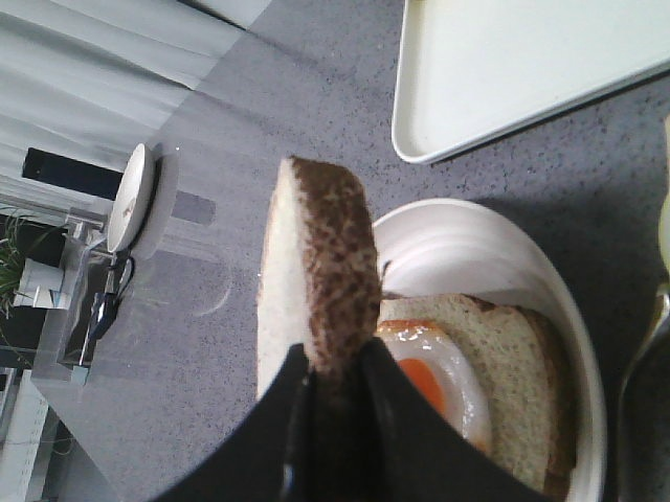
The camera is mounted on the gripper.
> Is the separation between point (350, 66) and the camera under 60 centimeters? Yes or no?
Yes.
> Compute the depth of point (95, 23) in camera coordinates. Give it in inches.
~29.6 inches.
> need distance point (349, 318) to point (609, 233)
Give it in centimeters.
~14.3 centimeters.
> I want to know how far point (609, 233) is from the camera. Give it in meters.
~0.202 meters.
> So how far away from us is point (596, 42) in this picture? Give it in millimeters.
~228 millimeters.
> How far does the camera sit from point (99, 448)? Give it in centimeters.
~75.5 centimeters.
